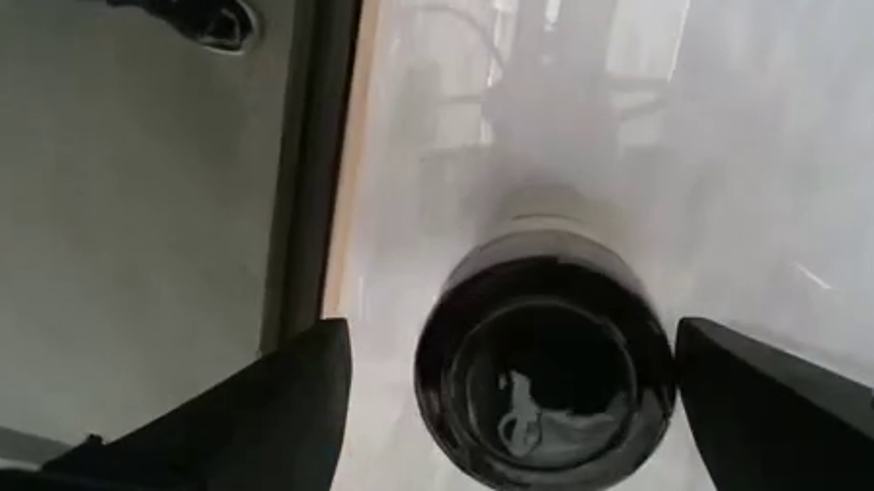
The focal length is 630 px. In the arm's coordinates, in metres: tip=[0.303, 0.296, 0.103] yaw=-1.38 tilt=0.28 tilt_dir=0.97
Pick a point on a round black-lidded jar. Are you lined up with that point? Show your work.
Round black-lidded jar: pixel (541, 361)
Spot straight below the gripper: (522, 344)
Offset right in the image ≈ 0.004 m
Offset up in the image ≈ -0.002 m
Image right, in the arm's axes = (cos(yaw), sin(yaw)) = (cos(-1.38), sin(-1.38)) = (0.190, -0.982)
Image up, in the arm's axes = (-sin(yaw), cos(yaw)) = (0.982, 0.190)
Move = offset right × image right + offset up × image up = 0.004 × (0.190, -0.982) + (-0.002) × (0.982, 0.190) = (-0.001, -0.004) m
Target = tip + move = (0.303, 0.296) + (-0.001, -0.004) = (0.302, 0.292) m
Length of the move = √((-0.001)² + (-0.004)²) = 0.004 m
Lined up (within 0.02 m)? 0.004 < 0.02, so yes
